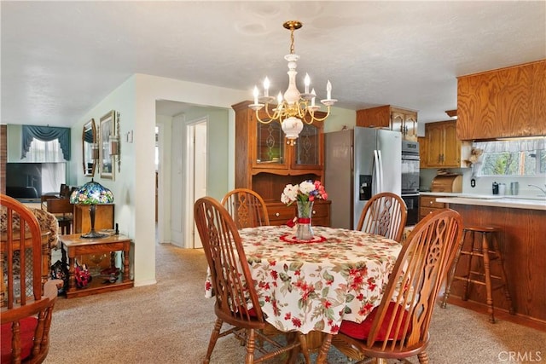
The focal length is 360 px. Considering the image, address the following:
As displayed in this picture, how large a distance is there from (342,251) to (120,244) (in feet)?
8.13

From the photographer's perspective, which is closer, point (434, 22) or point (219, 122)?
point (434, 22)

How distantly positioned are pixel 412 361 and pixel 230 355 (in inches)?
42.8

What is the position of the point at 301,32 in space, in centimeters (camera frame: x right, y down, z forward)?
(20, -105, 251)

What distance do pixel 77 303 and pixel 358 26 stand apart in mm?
3164

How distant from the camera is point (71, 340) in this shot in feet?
7.79

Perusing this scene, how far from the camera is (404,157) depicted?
5.18 m

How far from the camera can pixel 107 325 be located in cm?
262

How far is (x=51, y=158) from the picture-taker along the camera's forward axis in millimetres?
8242

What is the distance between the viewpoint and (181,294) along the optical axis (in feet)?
10.9

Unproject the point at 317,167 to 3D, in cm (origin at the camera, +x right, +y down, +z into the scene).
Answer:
(57, -18, 456)

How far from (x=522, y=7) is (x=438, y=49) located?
2.42 feet

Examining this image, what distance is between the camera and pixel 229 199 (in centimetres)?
354

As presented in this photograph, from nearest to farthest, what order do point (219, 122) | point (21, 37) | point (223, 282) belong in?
point (223, 282), point (21, 37), point (219, 122)

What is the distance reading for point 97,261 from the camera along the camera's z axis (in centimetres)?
402

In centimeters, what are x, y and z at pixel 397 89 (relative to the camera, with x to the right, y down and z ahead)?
(145, -108, 415)

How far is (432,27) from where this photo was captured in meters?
2.42

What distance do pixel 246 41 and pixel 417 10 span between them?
46.5 inches

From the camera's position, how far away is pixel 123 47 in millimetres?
2818

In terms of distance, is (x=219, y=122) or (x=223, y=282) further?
(x=219, y=122)

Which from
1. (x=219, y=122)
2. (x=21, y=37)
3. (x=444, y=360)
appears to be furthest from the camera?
(x=219, y=122)

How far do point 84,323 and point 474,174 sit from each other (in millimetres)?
6131

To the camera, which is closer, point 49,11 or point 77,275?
point 49,11
